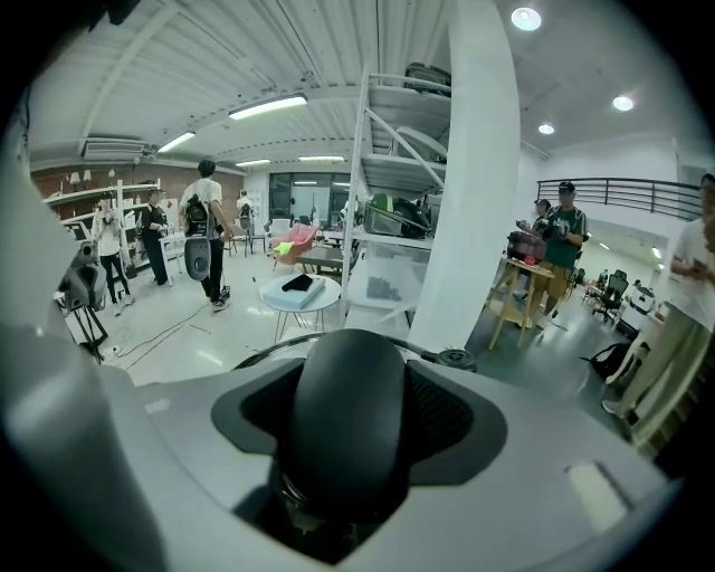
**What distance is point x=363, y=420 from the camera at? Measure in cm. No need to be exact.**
7 centimetres.

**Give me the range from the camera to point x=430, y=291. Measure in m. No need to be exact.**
Around 0.78 metres.

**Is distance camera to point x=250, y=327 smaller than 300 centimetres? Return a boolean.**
true

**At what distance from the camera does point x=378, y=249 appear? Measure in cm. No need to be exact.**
Estimated at 102 centimetres.

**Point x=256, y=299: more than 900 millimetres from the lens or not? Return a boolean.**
true

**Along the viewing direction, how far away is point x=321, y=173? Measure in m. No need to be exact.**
It's 4.64 metres away.

